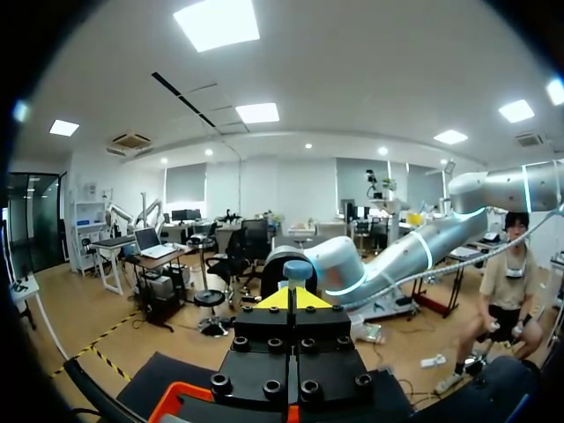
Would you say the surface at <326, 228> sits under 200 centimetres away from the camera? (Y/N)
N
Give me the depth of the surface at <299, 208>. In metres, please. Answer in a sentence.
The depth of the surface at <299, 208> is 4.854 metres.
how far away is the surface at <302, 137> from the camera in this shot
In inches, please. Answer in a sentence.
In camera coordinates, the surface at <302, 137> has a depth of 132.2 inches.
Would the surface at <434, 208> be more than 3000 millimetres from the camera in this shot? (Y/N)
Y
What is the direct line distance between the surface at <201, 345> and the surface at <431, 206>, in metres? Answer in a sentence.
Taking depth into account, the surface at <201, 345> and the surface at <431, 206> are 5.916 metres apart.
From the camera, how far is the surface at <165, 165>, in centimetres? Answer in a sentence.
The surface at <165, 165> appears at a camera distance of 444.1 centimetres.
